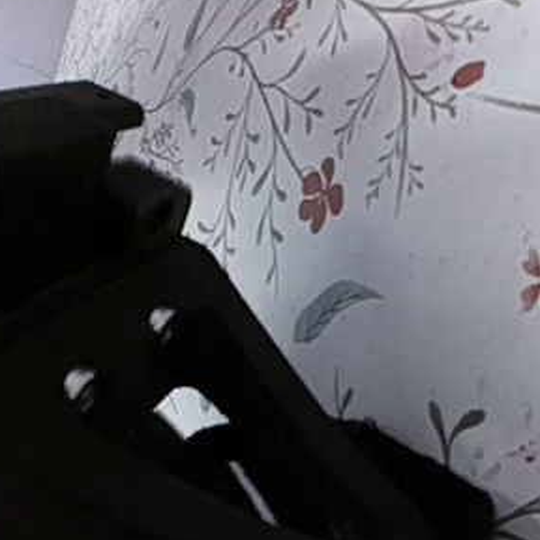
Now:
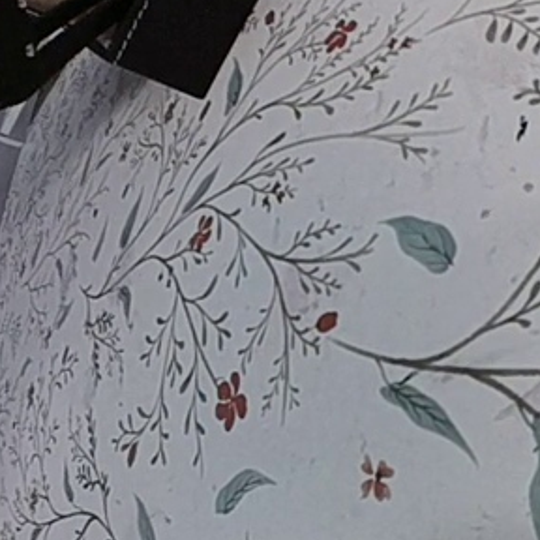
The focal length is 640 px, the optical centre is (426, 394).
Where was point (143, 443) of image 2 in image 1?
hidden
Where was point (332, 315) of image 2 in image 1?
[477, 66]
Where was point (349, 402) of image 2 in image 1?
[504, 175]
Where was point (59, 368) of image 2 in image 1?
hidden
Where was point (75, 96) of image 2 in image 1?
out of view
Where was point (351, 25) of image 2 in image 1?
out of view
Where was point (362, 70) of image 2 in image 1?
out of view
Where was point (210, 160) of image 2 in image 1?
out of view
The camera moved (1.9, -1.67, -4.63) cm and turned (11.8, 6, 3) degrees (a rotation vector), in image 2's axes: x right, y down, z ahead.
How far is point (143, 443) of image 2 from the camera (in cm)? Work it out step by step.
Match in image 1: hidden, so can't triangulate
Depth: about 23.1 cm
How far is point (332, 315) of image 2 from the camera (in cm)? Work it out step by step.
Match in image 1: (477, 66)
Lens distortion: too large to triangulate
Depth: about 16.2 cm
